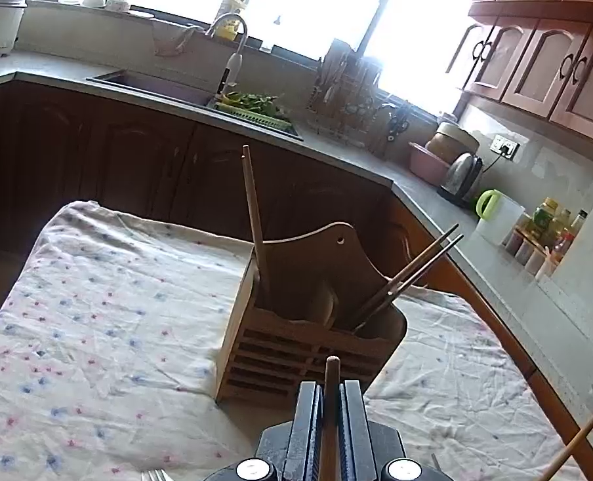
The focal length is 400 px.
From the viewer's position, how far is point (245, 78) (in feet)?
5.54

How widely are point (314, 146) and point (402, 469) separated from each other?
139.7 centimetres

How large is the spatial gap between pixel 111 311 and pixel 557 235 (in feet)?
4.53

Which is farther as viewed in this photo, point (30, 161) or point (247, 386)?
point (30, 161)

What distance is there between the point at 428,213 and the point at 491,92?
0.67m

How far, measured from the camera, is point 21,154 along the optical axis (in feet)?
3.90

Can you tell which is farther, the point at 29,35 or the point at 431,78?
the point at 431,78

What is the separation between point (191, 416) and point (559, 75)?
1.42 meters

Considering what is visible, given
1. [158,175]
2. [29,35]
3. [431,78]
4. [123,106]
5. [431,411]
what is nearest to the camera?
[431,411]

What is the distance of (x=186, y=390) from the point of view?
1.171 feet

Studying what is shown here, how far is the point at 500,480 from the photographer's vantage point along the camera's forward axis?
381mm

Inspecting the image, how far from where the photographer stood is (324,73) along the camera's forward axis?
5.321 ft

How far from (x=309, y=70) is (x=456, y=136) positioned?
0.71 meters

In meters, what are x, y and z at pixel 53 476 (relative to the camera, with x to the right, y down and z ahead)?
(-0.188, 0.168, 0.225)

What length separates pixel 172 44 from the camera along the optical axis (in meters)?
1.59

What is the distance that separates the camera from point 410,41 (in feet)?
6.24

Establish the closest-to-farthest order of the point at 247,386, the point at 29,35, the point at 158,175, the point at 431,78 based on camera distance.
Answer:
the point at 247,386 < the point at 158,175 < the point at 29,35 < the point at 431,78

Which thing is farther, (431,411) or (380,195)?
(380,195)

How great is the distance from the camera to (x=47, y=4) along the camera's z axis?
1.41 m

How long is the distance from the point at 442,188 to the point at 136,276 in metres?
1.41

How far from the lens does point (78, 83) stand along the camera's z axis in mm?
1128

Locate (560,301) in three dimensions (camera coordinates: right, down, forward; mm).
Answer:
(733, 150, 946)

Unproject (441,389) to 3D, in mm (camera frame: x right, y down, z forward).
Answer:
(202, 205, 511)
